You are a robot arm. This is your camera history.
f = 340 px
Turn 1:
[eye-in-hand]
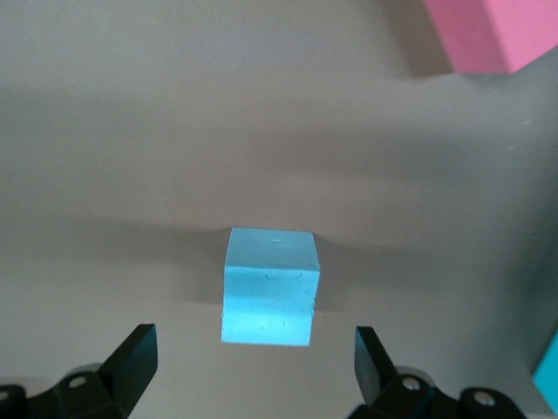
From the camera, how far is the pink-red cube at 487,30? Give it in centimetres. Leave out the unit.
16.6
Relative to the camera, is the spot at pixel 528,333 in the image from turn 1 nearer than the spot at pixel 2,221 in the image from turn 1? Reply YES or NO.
NO
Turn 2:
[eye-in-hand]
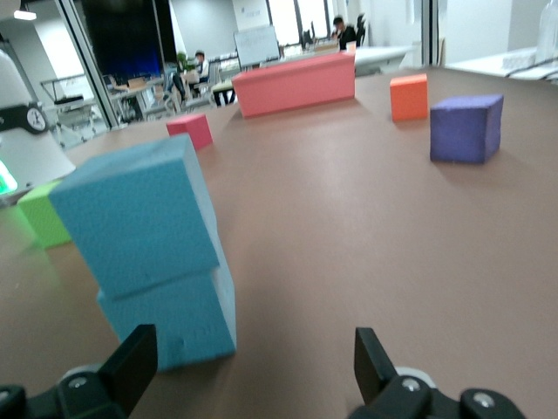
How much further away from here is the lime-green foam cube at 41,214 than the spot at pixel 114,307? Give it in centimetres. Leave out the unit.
19.6
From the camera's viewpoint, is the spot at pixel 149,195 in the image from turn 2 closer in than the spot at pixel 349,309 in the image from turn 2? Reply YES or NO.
YES
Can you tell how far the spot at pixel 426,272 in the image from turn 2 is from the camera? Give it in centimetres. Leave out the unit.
22.8
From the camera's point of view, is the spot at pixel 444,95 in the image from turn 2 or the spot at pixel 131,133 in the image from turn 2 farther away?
spot at pixel 131,133 in the image from turn 2
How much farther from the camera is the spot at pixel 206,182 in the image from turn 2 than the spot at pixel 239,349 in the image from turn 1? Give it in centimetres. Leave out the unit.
18.5
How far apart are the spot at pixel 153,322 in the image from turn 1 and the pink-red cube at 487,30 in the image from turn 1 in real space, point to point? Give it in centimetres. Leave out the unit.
30.6
